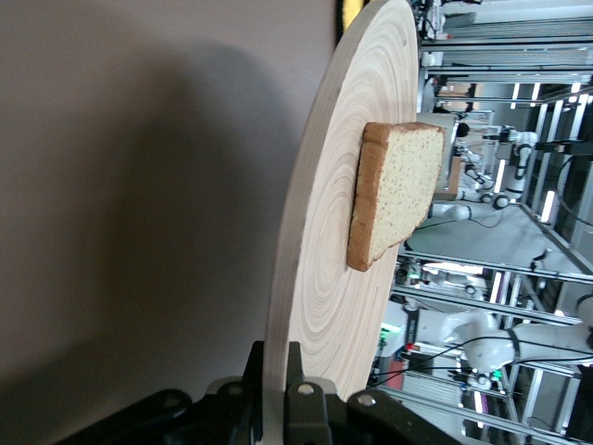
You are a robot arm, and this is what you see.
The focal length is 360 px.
range the plate located at (315, 278) to pixel (89, 222) (inches) = 4.8
closer to camera (the plate located at (315, 278) vs pixel (150, 73)) = pixel (150, 73)
Distance (pixel (150, 73), pixel (97, 149)) (inches) = 1.9
pixel (89, 222) z-depth (inches) = 6.0
distance camera to pixel (97, 149) (inches) = 5.9
